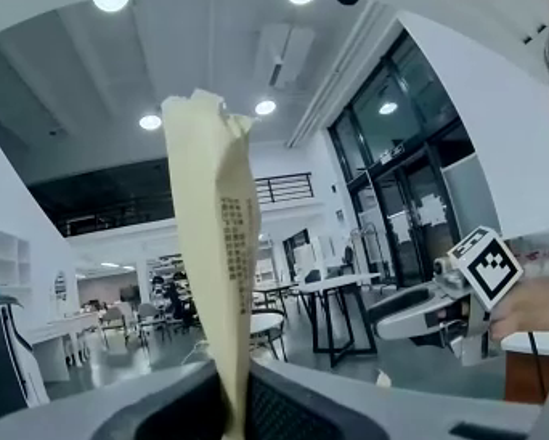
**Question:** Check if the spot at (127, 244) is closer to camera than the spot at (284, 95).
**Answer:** Yes

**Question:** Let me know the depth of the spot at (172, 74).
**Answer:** Depth: 537 cm.

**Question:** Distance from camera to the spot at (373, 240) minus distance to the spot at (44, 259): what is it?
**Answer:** By about 339 cm.

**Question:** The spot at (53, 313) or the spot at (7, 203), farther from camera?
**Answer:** It's the spot at (53, 313).

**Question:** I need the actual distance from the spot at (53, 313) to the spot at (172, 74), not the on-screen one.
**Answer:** About 594 cm, straight-line.

